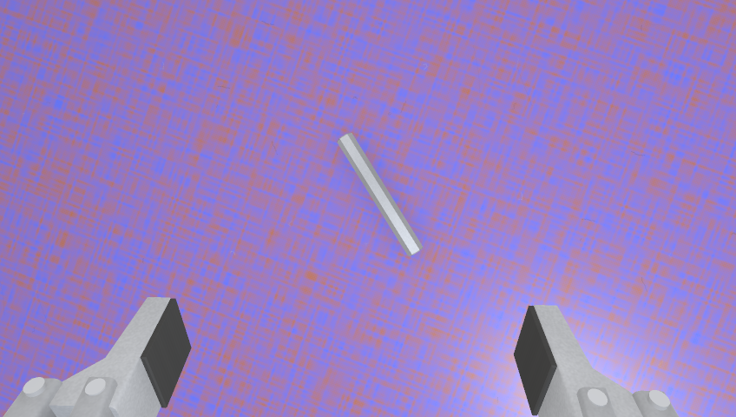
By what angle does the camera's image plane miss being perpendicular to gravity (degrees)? 4°
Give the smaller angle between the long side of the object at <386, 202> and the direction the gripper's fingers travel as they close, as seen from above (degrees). 57°
